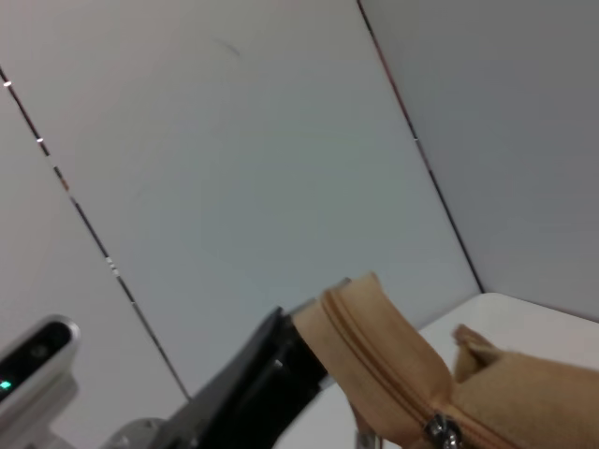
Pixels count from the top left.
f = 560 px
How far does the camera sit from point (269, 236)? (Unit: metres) About 0.679 metres from the camera.
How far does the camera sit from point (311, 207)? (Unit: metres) About 0.686 metres from the camera.
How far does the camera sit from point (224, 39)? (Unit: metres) About 0.639 metres from the camera.
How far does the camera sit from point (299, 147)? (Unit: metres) About 0.673 metres from the camera.
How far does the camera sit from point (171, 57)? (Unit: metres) About 0.629 metres from the camera.
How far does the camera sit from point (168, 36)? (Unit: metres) About 0.626 metres from the camera.
